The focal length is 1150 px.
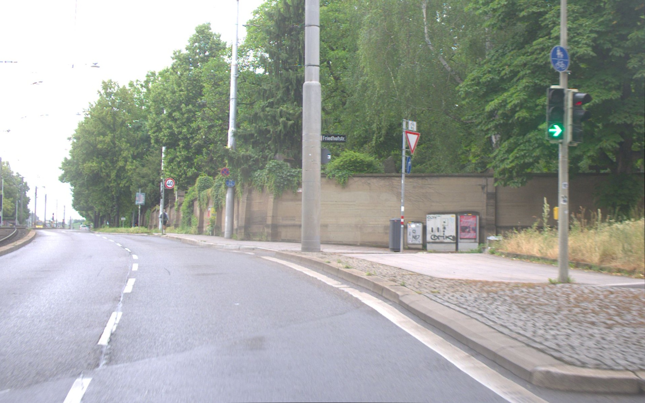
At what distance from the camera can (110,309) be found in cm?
1365

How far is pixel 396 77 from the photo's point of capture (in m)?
44.2

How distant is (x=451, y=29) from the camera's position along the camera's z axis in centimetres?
4380

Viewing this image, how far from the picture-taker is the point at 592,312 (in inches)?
466

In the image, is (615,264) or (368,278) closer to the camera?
(368,278)

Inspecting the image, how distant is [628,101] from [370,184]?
11451mm

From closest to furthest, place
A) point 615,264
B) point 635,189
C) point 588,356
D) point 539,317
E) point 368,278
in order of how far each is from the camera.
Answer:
point 588,356 → point 539,317 → point 368,278 → point 615,264 → point 635,189

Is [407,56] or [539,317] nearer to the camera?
[539,317]

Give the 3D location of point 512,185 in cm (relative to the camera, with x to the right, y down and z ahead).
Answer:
(740, -47, 4430)

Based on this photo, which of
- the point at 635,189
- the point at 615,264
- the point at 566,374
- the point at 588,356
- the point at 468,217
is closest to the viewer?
the point at 566,374

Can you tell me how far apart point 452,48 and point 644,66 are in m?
8.49

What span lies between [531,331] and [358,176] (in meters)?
35.1

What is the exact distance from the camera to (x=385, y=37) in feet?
143

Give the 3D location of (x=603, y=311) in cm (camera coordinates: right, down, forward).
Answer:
(292, 116, 1186)

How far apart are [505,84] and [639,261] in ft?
68.5

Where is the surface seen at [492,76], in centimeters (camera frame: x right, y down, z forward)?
(607, -424, 4069)

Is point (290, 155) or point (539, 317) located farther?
point (290, 155)

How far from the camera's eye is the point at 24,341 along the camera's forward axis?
10.8m

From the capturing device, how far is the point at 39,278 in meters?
18.6

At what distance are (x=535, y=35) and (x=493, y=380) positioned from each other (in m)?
32.9

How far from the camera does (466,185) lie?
44.7 m

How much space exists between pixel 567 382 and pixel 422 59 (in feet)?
117

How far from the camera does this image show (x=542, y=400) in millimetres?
8016
